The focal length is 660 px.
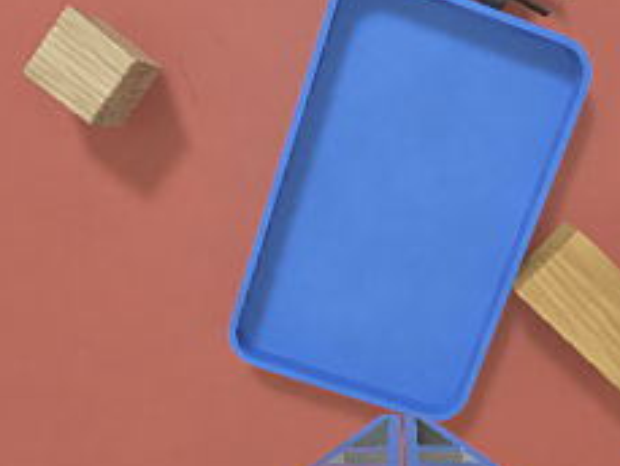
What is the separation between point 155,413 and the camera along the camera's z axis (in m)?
0.344

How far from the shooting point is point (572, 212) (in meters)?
0.303

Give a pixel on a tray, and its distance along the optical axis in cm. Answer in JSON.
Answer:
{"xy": [407, 193], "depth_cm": 30.9}

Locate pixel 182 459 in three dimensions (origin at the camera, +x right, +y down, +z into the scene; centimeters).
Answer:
(-6.3, 11.6, 34.6)

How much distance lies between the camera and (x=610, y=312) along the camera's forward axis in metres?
0.283

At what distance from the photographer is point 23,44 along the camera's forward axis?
325 millimetres

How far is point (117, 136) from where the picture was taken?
325 mm

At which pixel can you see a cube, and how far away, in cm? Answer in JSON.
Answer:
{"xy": [90, 69], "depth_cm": 28.8}

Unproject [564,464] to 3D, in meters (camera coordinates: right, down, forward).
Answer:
(0.131, 0.120, 0.322)

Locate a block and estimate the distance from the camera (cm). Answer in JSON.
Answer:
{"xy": [596, 310], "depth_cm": 28.3}

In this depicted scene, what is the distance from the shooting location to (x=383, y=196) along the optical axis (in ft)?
1.020

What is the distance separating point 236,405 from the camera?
0.338 meters

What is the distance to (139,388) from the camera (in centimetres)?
34.3
